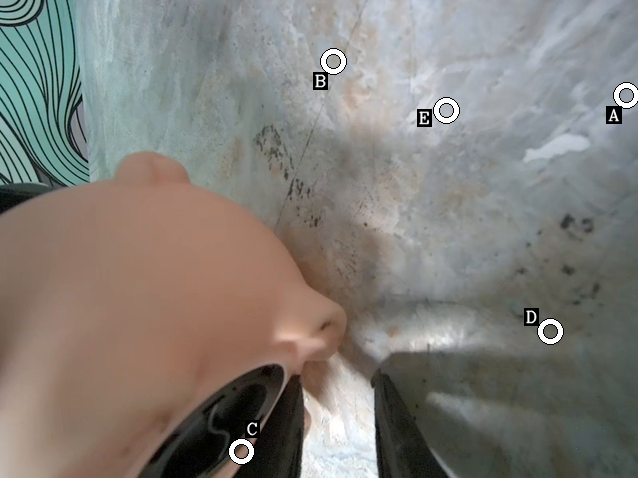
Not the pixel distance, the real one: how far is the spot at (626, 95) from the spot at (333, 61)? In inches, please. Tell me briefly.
Looks like 3.2 inches.
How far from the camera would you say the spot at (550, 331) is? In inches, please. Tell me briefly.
Estimated at 2.5 inches.
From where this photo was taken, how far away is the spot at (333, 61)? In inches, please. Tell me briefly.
The depth is 3.9 inches.
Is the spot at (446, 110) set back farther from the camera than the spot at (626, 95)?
Yep
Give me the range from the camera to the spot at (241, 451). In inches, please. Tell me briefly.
I'd estimate 3.5 inches.
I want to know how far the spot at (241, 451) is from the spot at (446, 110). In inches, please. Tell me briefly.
Straight line: 4.6 inches.
